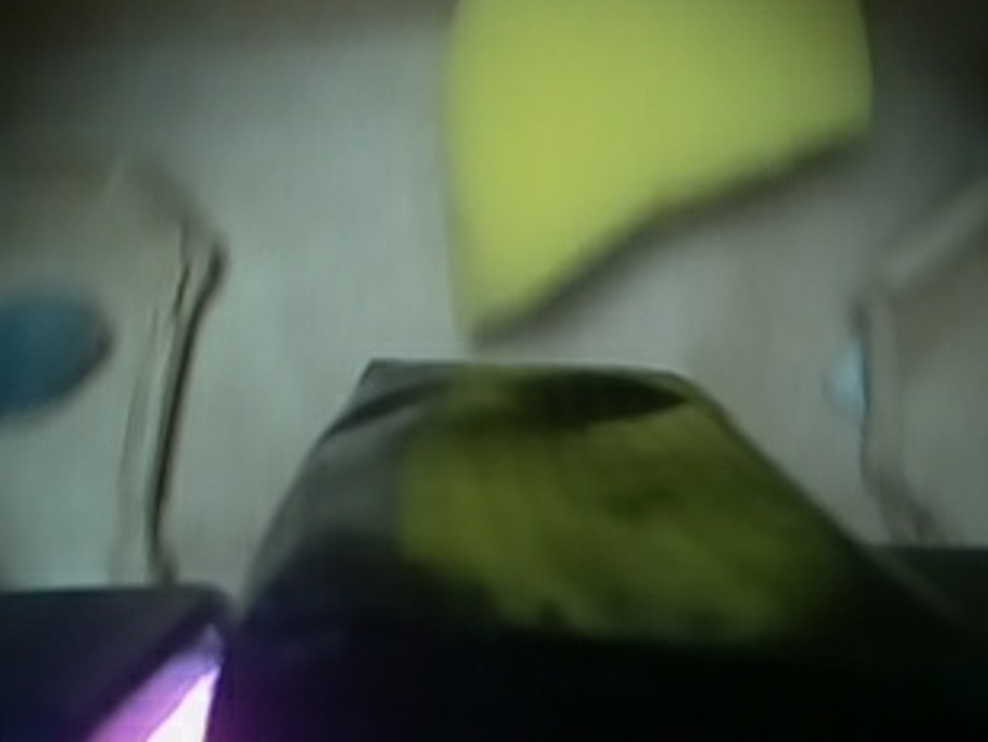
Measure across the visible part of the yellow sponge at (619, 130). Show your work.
Real span ~ 5.1 cm
Endpoints: (446, 142), (870, 114)
Span in pixels = sqrt((870 - 446)**2 + (142 - 114)**2) = 425 px
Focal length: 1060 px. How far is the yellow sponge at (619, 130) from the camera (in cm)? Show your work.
Depth = focal length * real span / span in pixels = 1060 * 5.1 / 425 = 12.7 cm
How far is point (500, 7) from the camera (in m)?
0.125
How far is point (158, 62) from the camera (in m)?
0.150
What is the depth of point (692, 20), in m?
0.125
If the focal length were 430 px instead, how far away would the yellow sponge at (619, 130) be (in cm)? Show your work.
Depth = focal length * real span / span in pixels = 430 * 5.1 / 425 = 5.2 cm
